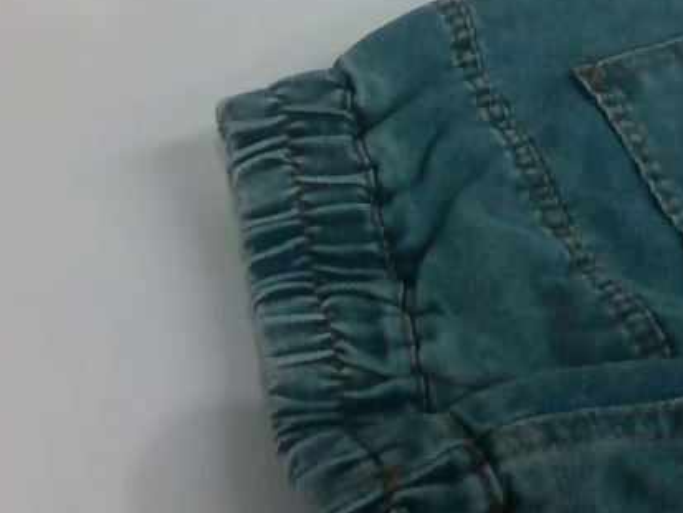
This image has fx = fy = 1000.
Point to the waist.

(x=300, y=252)

